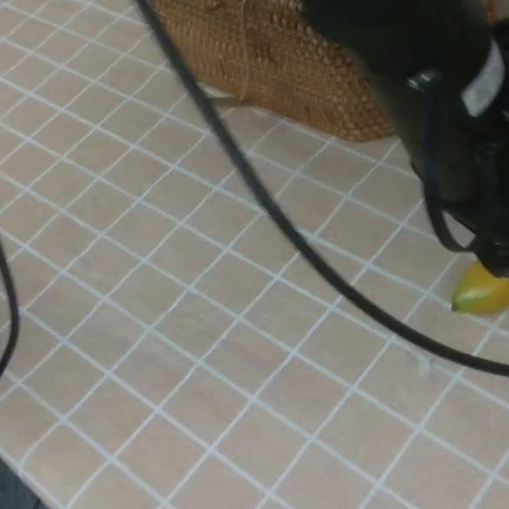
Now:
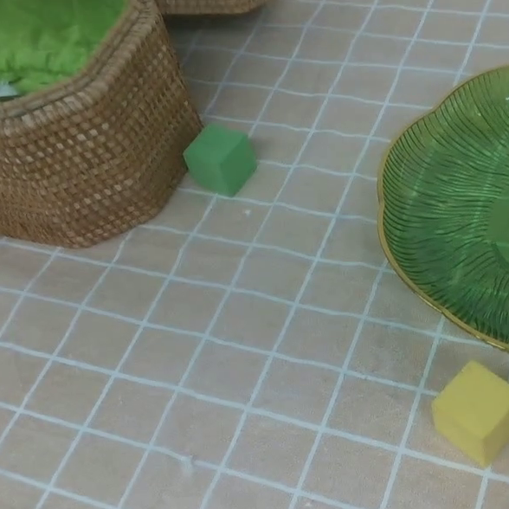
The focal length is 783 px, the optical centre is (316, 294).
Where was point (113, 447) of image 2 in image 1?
[357, 332]
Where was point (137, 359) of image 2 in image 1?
[391, 256]
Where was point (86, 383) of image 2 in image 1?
[341, 266]
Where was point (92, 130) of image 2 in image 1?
hidden
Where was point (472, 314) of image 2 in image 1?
out of view
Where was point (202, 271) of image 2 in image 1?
hidden
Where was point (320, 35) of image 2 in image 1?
out of view
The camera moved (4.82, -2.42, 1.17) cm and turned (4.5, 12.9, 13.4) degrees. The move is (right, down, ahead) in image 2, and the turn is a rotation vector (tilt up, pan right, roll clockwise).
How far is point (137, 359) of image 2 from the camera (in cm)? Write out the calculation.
Match in image 1: (391, 256)
Lens distortion: small
With the camera's turn undone = (391, 256) rotated by (-4.5, -12.9, -13.4) degrees = (212, 321)
Shift in x = 212 - 137 = 75 px
Pixels from centre = 212 - 316 = -104 px
Depth = (focal length × move right - pixels from centre × move ahead) / shift = (783 × 4.82 - (-104) × 1.17) / 75 = (3774.06 - (-121.68)) / 75 = 3895.74 / 75 = 51.9 cm
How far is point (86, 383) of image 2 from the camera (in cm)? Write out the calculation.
Match in image 1: (341, 266)
Lens distortion: small
With the camera's turn undone = (341, 266) rotated by (-4.5, -12.9, -13.4) degrees = (164, 343)
Shift in x = 164 - 86 = 78 px
Pixels from centre = 164 - 316 = -152 px
Depth = (focal length × move right - pixels from centre × move ahead) / shift = (783 × 4.82 - (-152) × 1.17) / 78 = (3774.06 - (-177.84)) / 78 = 3951.9 / 78 = 50.7 cm
